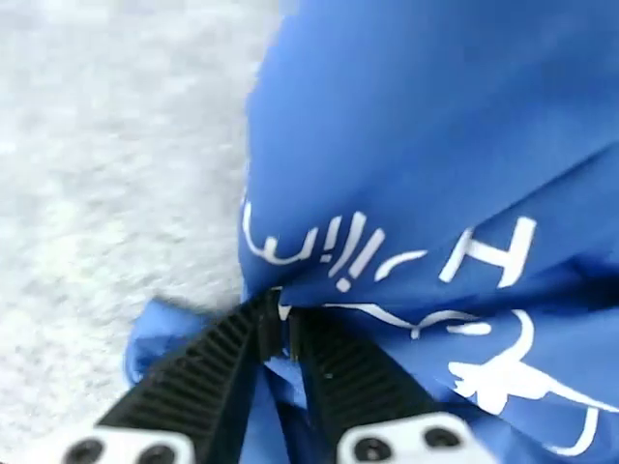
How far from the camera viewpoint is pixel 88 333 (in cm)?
14.2

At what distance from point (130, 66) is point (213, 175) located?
30mm

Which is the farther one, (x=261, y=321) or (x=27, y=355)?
(x=27, y=355)

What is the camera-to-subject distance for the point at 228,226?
11.8cm

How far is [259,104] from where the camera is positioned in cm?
9.5

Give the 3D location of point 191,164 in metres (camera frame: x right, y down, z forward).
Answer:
(-0.026, -0.015, 0.106)

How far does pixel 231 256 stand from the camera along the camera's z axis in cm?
12.4

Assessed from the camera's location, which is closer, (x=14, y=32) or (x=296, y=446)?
(x=14, y=32)

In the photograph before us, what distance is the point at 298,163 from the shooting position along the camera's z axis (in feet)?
0.328

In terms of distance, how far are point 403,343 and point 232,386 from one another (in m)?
0.053

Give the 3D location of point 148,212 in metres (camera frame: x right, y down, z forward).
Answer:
(-0.039, -0.004, 0.114)

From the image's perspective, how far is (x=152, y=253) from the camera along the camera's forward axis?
0.123 meters

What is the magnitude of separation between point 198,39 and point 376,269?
2.67 inches

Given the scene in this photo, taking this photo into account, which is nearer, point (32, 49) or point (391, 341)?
point (32, 49)

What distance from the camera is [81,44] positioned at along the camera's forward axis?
0.089 metres

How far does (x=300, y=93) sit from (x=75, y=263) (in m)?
0.080

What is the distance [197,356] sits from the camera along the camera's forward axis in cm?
9.8

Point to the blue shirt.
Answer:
[435,145]
